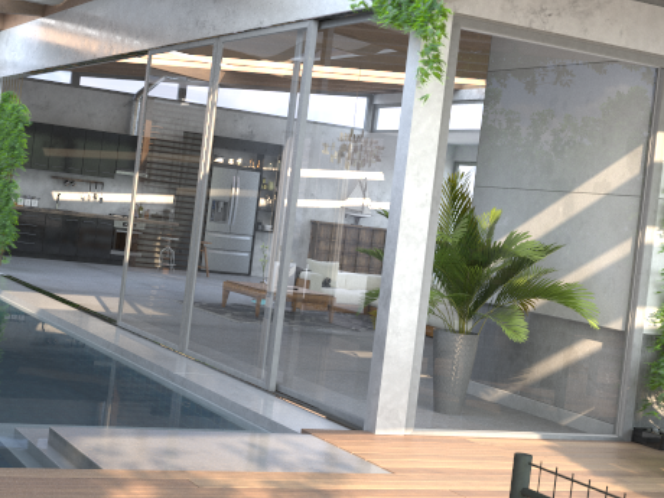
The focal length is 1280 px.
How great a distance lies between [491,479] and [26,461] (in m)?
2.43

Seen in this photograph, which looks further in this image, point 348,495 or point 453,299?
point 453,299

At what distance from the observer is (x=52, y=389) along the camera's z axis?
28.6 ft

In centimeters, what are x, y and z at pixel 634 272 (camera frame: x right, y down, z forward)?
(207, 16, 881)

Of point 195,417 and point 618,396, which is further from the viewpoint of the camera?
point 618,396

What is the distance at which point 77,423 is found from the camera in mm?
7569

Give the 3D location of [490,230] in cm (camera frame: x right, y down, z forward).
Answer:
(102, -12, 825)

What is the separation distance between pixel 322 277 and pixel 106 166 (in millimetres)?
13986

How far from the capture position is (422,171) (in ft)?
26.0

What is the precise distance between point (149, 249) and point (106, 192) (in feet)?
36.1

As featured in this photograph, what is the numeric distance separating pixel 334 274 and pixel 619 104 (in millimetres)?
2254

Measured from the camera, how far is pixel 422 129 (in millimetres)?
7895

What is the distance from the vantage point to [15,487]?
548 cm

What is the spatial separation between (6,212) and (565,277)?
11.1 meters

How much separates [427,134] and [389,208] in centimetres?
58

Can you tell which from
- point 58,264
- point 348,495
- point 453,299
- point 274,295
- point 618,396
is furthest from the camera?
point 58,264

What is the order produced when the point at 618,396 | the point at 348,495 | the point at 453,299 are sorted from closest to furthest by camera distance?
the point at 348,495, the point at 453,299, the point at 618,396

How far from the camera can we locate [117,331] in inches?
478

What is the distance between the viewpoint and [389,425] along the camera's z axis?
26.1 feet

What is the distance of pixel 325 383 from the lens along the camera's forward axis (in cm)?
876

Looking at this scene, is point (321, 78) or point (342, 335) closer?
point (342, 335)

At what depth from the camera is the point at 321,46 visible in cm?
930

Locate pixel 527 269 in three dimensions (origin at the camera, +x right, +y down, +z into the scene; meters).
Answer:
(1.28, 0.13, 8.41)
